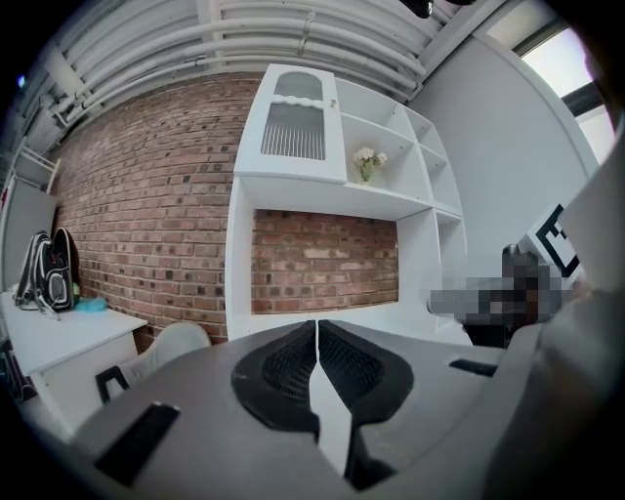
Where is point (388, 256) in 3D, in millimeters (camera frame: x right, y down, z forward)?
(412, 46, 769)

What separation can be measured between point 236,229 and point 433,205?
702 millimetres

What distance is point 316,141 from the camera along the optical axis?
1.246ft

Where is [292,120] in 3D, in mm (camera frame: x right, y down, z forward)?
(-67, -398, 373)

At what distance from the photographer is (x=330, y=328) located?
9.4 centimetres

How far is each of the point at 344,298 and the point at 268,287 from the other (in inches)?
14.25

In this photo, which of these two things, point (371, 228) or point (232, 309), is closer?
point (232, 309)

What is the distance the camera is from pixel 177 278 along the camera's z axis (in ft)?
1.707

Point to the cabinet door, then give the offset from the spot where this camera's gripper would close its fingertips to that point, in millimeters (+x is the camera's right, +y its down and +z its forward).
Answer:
[295, 128], offset (-64, -415, 262)

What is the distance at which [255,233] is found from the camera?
2.032ft

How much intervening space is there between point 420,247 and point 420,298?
221 millimetres

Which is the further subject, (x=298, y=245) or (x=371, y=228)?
(x=371, y=228)

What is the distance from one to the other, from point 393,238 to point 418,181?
34.9 centimetres

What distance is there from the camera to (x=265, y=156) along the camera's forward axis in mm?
337

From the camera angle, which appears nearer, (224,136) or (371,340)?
(371,340)

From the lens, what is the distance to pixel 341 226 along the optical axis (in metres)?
0.718

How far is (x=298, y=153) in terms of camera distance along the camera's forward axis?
1.190 feet

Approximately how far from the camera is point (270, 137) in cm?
35.1
